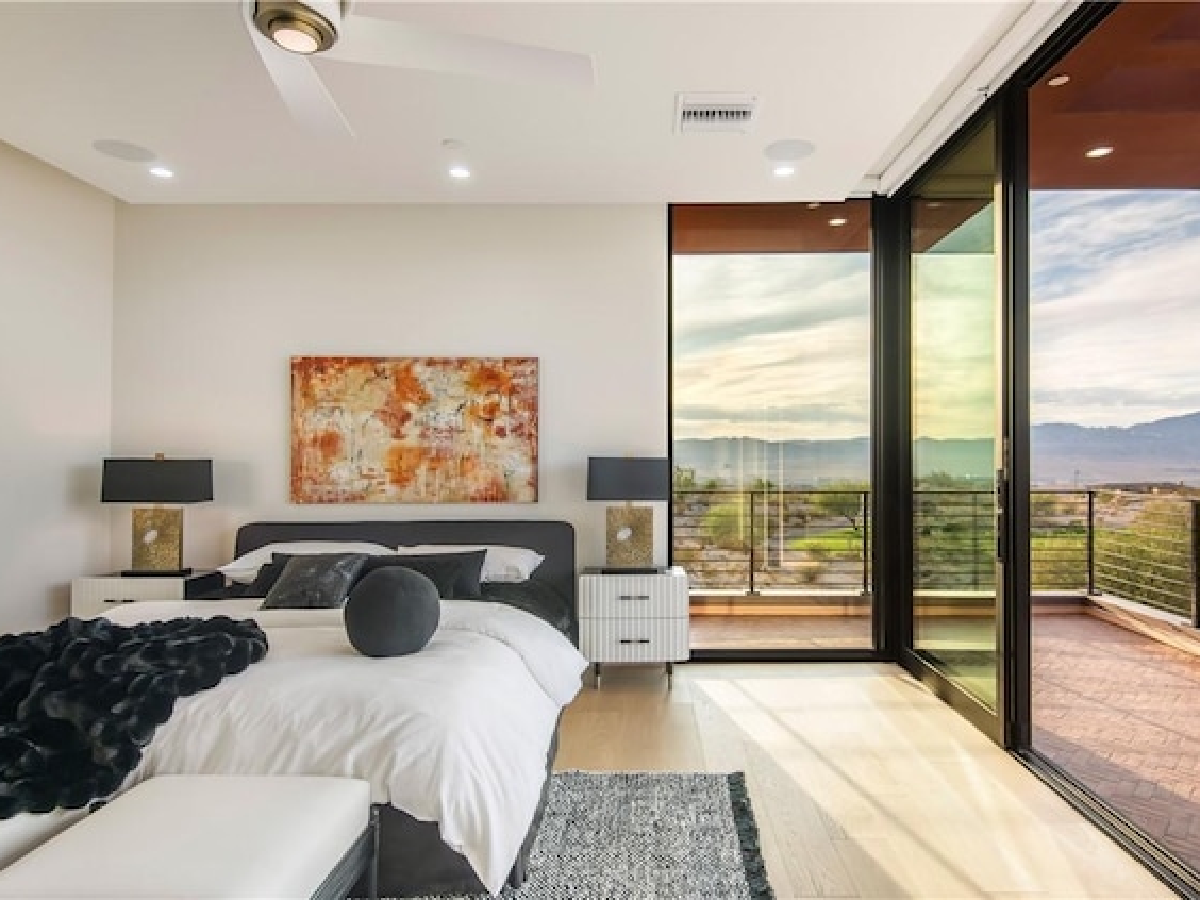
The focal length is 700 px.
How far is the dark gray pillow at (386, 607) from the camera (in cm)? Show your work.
Endpoints: (342, 612), (441, 612)
True size ≈ 31.9 cm
Size in pixels = 441 - 342 = 99 px
Depth = focal length · true size / size in pixels = 700 · 31.9 / 99 = 225.6 cm
